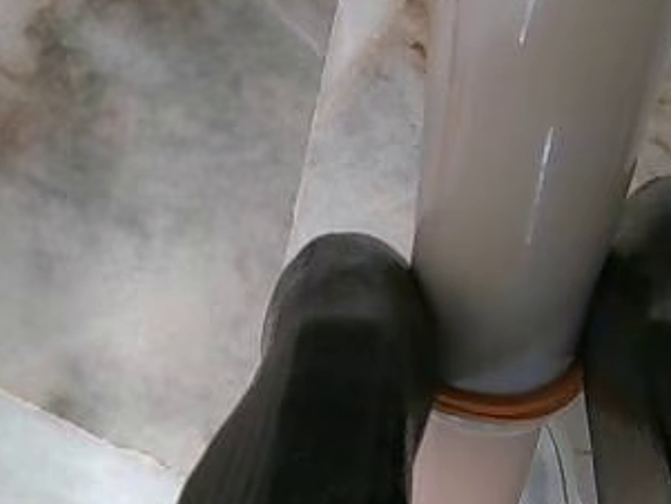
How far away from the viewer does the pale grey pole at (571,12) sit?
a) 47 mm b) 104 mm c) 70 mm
c
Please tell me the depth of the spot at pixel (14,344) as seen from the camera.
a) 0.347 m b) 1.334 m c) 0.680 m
c
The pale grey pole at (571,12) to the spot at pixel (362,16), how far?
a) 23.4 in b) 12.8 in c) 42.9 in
a
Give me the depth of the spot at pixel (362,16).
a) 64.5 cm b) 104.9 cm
a
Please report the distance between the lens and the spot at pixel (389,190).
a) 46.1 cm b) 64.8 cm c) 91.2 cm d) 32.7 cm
b
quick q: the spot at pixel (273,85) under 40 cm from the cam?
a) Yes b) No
b
